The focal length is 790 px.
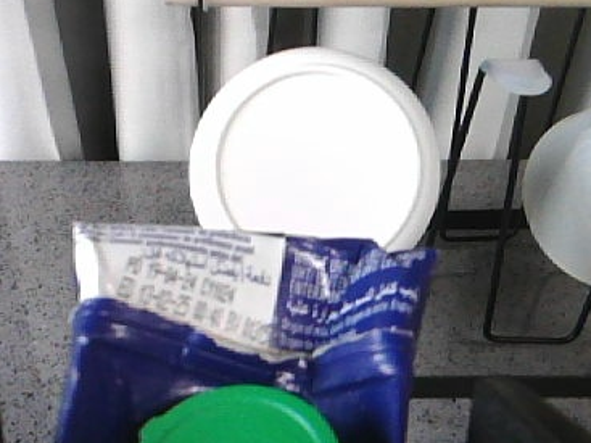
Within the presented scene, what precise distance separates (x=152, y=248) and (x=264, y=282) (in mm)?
20

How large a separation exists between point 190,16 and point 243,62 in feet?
0.13

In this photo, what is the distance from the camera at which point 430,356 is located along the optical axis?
384 millimetres

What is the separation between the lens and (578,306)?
1.364ft

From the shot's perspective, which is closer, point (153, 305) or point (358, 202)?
point (153, 305)

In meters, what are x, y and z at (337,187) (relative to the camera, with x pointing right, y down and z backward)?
(0.014, -0.011, -0.270)

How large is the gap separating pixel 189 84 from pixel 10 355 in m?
0.19

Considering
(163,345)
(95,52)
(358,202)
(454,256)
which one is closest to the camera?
(163,345)

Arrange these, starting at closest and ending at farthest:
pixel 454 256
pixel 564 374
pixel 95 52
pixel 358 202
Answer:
pixel 358 202, pixel 564 374, pixel 454 256, pixel 95 52

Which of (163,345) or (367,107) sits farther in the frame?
(367,107)

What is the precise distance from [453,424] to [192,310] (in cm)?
25.6

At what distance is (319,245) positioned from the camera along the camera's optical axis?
0.14 metres

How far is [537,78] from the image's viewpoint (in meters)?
0.28

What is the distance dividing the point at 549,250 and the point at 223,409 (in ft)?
0.87

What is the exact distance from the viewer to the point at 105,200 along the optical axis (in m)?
0.48

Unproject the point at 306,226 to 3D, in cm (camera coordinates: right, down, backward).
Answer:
(0.4, 0.2, -26.9)

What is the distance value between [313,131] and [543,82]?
0.08 meters

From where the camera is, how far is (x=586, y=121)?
0.33 m

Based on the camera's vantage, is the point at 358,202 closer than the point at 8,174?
Yes

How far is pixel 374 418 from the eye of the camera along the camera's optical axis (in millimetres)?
120

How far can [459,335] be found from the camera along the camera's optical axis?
15.57 inches

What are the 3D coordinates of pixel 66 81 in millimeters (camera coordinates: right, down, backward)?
(-142, -87, -488)

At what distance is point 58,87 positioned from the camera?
484mm
